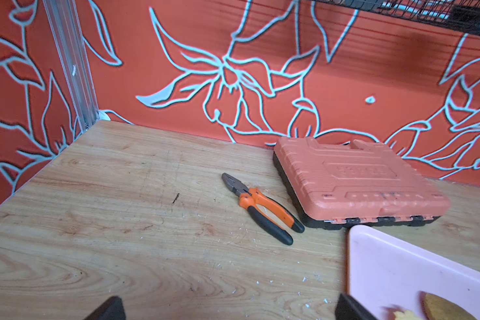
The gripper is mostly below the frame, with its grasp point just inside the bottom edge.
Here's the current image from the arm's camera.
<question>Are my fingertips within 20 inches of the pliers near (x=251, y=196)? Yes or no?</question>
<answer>yes</answer>
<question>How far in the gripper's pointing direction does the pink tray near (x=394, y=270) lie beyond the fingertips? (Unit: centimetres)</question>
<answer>Approx. 16.8 centimetres.</answer>
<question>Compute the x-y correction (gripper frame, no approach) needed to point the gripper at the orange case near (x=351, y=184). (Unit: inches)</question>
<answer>The in-plane displacement from the gripper axis to the orange case near (x=351, y=184) amounts to 8.0 inches to the right and 3.0 inches down.</answer>
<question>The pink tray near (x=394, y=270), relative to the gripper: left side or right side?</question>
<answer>The answer is right.</answer>
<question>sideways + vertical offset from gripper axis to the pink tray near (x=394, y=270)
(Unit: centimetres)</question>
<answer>To line the gripper up with the pink tray near (x=394, y=270) in its own frame, it should move 24.2 centimetres to the right and 16.1 centimetres down.</answer>
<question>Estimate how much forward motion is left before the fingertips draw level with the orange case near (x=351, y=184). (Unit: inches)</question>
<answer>Something like 10.2 inches.</answer>
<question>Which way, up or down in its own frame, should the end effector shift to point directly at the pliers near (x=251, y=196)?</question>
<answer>In gripper coordinates, the vertical direction toward the pliers near (x=251, y=196) is down.</answer>
